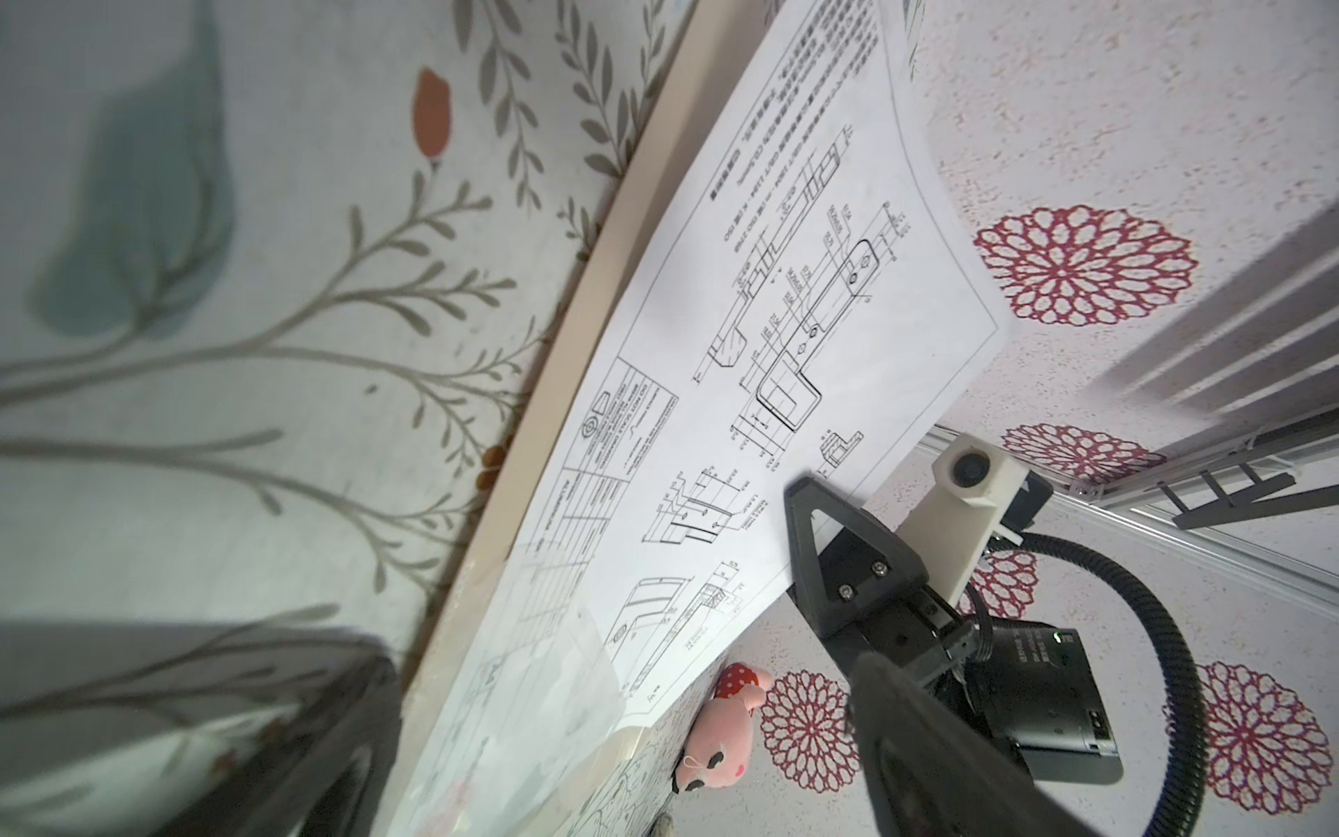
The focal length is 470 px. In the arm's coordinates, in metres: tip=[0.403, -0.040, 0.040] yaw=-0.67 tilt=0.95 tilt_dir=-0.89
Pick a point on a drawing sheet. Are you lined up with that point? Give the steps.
Drawing sheet: at (761, 347)
Where the gripper would land if it went straight down: (487, 574)
Offset right in the picture ~ 0.118 m
Offset up in the picture ~ 0.011 m
Picture right, in the arm's axes = (cos(yaw), sin(yaw)) = (cos(-0.67), sin(-0.67)) = (0.784, -0.621)
Picture up, in the arm's axes = (-sin(yaw), cos(yaw)) = (0.621, 0.784)
Move = offset right * picture right + offset up * picture up = 0.118 * (0.784, -0.621) + 0.011 * (0.621, 0.784) = (0.099, -0.065) m
Goal = tip + move = (0.403, -0.040) + (0.099, -0.065) = (0.502, -0.105) m
Length of the move = sqrt(0.099**2 + (-0.065)**2) = 0.118 m
Lined up (within 0.02 m)? 0.118 >= 0.02, so no
